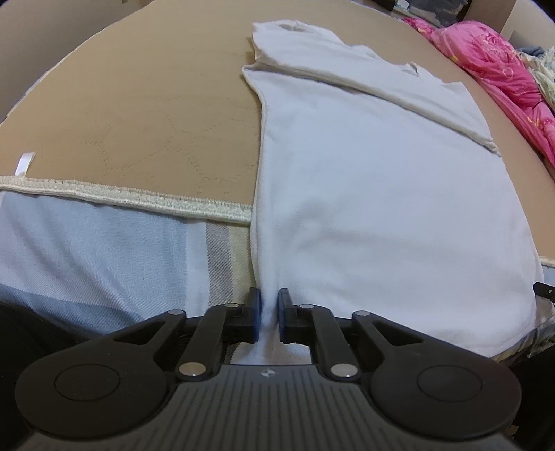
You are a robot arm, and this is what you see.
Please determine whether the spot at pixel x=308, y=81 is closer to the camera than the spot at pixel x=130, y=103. No
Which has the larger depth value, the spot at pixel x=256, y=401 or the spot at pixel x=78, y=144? The spot at pixel x=78, y=144
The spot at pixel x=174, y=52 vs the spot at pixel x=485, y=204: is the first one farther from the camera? Yes
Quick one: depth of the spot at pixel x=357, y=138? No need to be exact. 26 centimeters
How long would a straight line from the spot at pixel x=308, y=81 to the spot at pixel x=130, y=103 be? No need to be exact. 22 centimeters
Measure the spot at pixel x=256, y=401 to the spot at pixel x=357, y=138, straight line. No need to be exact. 27 centimeters
